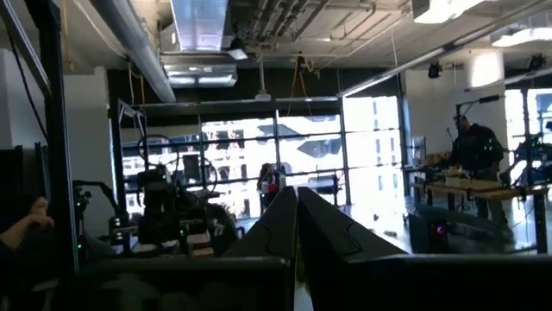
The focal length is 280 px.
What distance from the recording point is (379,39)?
3.867 metres

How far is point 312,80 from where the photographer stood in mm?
4940

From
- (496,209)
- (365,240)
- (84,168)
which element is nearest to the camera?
(365,240)

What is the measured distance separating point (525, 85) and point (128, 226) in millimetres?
5997

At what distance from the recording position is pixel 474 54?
15.386 ft

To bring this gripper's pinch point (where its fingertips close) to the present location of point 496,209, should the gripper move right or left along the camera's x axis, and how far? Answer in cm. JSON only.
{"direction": "right", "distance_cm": 227.6}

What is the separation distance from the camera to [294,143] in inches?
191.02

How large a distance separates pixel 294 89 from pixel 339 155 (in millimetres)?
1388

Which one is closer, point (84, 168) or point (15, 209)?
point (15, 209)

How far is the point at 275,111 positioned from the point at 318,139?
0.898 metres

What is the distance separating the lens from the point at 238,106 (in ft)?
15.542

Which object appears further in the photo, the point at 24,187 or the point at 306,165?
the point at 306,165

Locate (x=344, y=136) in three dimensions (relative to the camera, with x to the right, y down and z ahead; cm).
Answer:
(126.0, -31.2, 495.6)

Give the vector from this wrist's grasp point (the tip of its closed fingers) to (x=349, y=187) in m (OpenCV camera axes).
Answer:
(1.332, 0.578, 4.809)

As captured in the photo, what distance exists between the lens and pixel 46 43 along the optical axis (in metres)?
0.679

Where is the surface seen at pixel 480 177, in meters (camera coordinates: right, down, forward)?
(2.377, 0.272, 3.175)

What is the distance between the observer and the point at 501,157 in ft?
9.955

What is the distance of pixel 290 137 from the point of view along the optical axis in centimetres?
485.0

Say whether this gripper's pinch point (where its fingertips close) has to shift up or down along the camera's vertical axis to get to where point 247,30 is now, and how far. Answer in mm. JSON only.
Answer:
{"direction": "up", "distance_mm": 1504}

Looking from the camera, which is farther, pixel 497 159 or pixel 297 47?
pixel 297 47

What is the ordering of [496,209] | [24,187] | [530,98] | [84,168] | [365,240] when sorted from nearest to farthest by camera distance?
[365,240], [496,209], [24,187], [84,168], [530,98]

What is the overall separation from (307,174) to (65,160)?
4.312 metres

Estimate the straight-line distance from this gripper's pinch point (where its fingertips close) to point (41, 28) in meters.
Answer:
0.870

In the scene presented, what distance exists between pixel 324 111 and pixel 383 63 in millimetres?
1291

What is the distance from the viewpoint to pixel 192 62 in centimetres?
375.6

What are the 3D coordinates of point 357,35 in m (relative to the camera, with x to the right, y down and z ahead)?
(1.127, -1.571, 3.730)

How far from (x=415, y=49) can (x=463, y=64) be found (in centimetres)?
141.1
